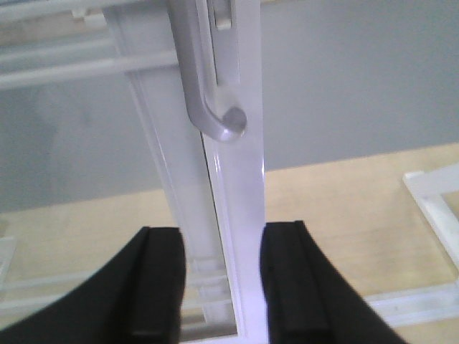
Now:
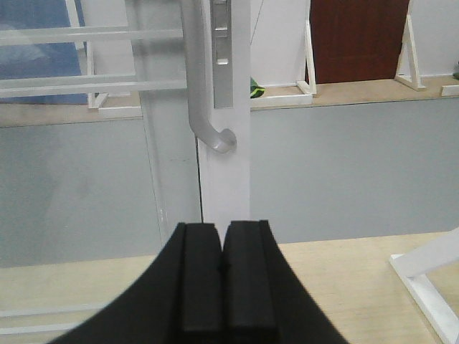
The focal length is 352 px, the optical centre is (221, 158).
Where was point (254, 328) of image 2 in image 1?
on the gripper
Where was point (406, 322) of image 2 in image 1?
[417, 242]
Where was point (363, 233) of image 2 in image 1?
[376, 149]
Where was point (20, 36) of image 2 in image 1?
out of view
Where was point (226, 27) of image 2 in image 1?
out of view
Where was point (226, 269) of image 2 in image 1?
on the gripper
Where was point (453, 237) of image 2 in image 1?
out of view
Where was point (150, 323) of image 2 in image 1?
on the gripper
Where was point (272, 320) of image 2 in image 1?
on the gripper
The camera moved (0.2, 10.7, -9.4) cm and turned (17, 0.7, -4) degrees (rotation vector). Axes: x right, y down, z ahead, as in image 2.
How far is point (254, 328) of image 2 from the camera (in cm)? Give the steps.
Same point in image 1: it moves with the camera, so can't triangulate
Depth by eye ≈ 7.0 cm
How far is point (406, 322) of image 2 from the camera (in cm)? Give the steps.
Same point in image 1: (417, 242)
Lens distortion: small
Without the rotation = (417, 242) rotated by (-17, -0.7, 4) degrees = (426, 380)
Shift in y = 380 - 322 = 58 px
Pixels from centre = 380 - 158 = 222 px
Depth = (focal length * move down - pixels from centre * move ahead) / shift = (352 * 10.7 - 222 * (-9.4)) / 58 = (3766.4 - (-2086.8)) / 58 = 5853.2 / 58 = 100.9 cm
